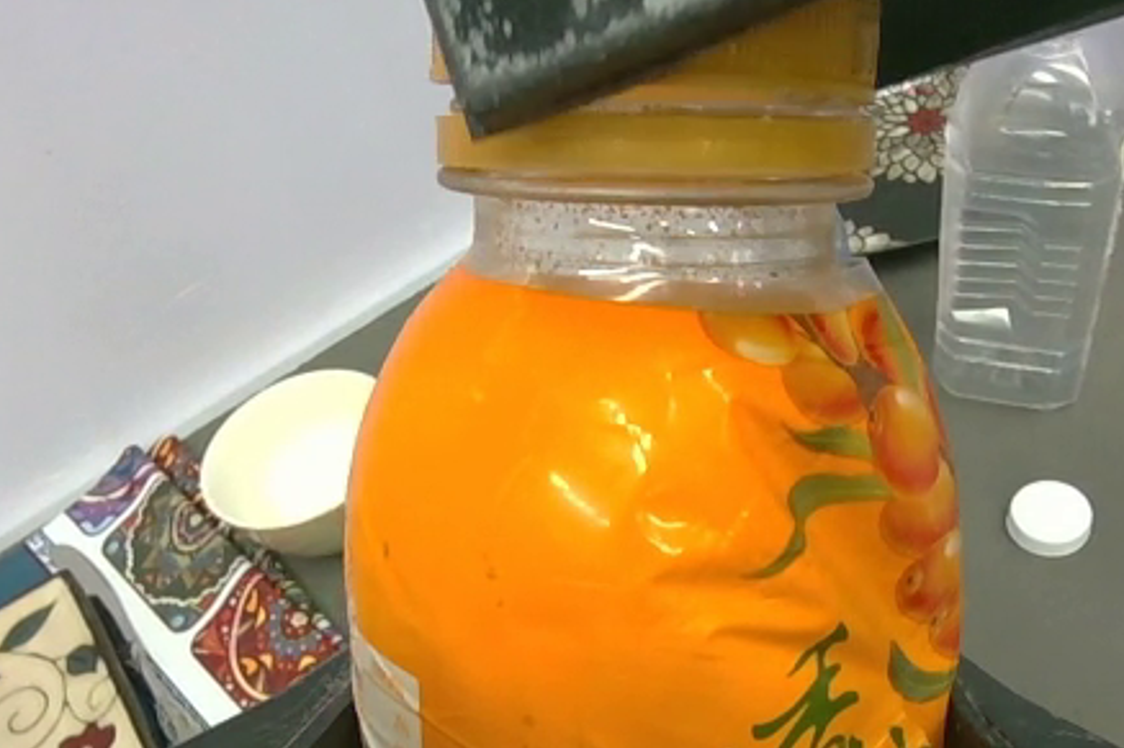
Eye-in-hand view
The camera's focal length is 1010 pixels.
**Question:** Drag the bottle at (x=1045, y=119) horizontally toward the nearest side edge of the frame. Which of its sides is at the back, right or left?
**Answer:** Left.

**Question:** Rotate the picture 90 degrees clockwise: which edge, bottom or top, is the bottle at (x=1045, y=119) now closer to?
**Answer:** Bottom.

